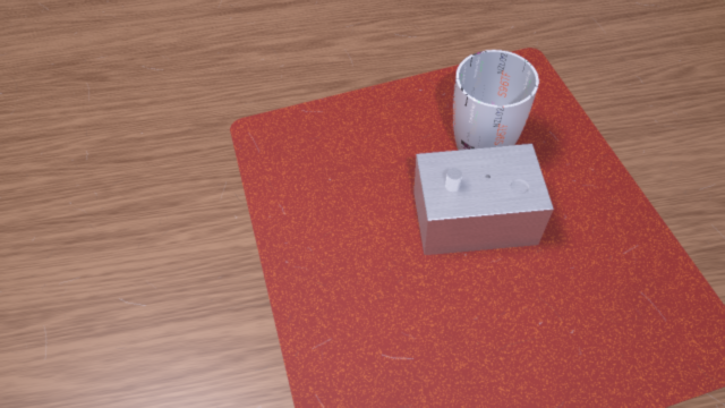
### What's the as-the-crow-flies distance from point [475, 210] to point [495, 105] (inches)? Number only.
3.6

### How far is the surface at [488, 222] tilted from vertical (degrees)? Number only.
0

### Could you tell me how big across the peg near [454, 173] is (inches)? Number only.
0.5

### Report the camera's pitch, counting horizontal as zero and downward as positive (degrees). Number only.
56

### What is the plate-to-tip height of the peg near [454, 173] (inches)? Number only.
0.7

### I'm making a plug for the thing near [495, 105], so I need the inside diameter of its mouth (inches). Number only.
2.6

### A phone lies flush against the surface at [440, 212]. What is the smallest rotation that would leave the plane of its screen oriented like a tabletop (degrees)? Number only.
1

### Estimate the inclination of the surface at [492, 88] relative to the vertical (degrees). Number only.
4

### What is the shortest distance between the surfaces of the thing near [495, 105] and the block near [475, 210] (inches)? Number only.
0.6

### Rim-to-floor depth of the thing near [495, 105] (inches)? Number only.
3.4

